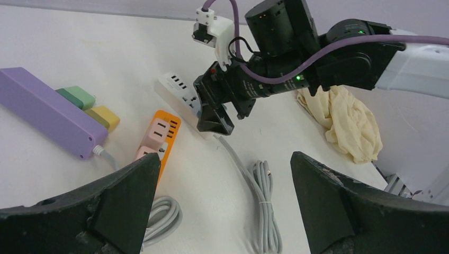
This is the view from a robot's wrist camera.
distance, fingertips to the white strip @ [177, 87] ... 13.5 inches
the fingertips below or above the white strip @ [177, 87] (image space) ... below
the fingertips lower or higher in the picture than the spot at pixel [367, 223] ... higher
